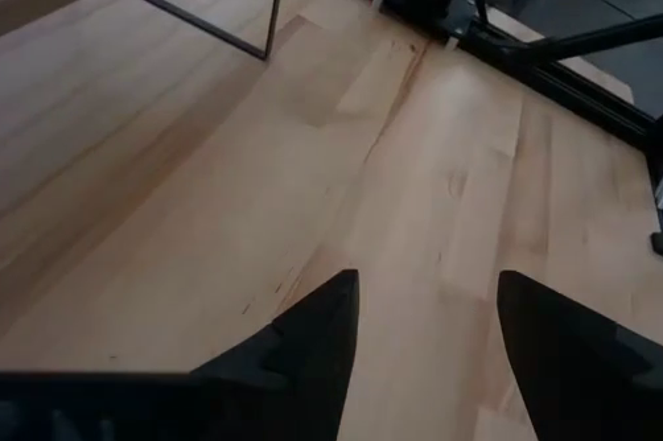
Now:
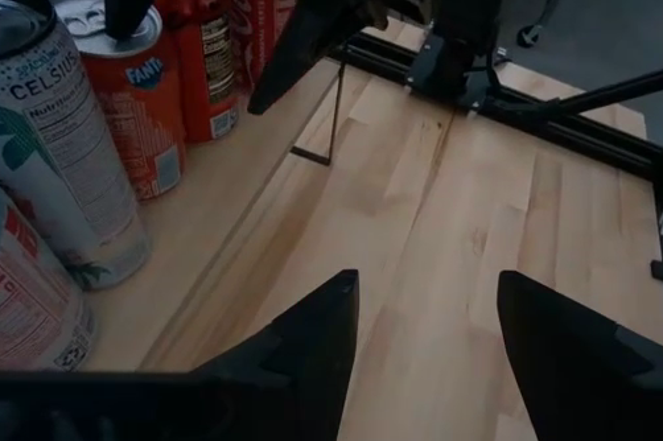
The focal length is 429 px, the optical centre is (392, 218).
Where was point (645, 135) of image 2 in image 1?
[634, 104]
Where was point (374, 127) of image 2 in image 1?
[331, 32]
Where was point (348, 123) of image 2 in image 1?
[297, 21]
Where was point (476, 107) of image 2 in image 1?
[458, 34]
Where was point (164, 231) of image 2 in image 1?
out of view
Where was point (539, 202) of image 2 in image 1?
[527, 151]
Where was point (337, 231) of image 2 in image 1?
[266, 138]
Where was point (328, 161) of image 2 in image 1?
[264, 55]
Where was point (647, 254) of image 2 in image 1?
[646, 226]
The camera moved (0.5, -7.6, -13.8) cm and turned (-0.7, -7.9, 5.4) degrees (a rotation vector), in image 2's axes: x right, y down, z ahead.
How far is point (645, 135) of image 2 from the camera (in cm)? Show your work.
In image 1: (634, 104)
Lens distortion: small
Corrected for the turn = (634, 104) rotated by (0.7, 7.9, -5.4) degrees = (706, 60)
Parallax in y = 60 - 135 = -75 px
Pixels from centre = 60 - 218 = -158 px
Depth = (focal length × move down - pixels from centre × move ahead) / parallax = (429 × (-7.6) - (-158) × (-13.8)) / (-75) = (-3260.4 - 2180.4) / (-75) = -5440.8 / (-75) = 72.5 cm
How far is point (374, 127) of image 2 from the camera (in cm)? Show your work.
In image 1: (331, 32)
Lens distortion: small
Corrected for the turn = (331, 32) rotated by (0.7, 7.9, -5.4) degrees = (373, 32)
Parallax in y = 32 - 127 = -95 px
Pixels from centre = 32 - 218 = -186 px
Depth = (focal length × move down - pixels from centre × move ahead) / parallax = (429 × (-7.6) - (-186) × (-13.8)) / (-95) = (-3260.4 - 2566.8) / (-95) = -5827.2 / (-95) = 61.3 cm
